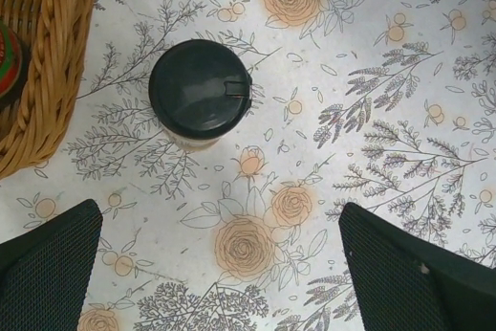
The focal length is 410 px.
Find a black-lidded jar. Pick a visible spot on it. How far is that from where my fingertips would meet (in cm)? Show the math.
Where the fingertips would meet: pixel (221, 209), depth ≈ 14.9 cm
Black-lidded jar: pixel (199, 78), depth ≈ 16.3 cm
Forward = object depth - fingertip depth = 16.3 - 14.9 = 1.4 cm
Right of the fingertips ≈ -0.9 cm
Down from the fingertips ≈ -5.0 cm
Total distance = sqrt(forward^2 + right^2 + down^2) = sqrt(1.4^2 + (-0.9)^2 + (-5.0)^2) = 5.3 cm
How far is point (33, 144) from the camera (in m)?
0.20
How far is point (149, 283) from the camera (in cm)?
26.1
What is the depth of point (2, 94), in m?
0.23
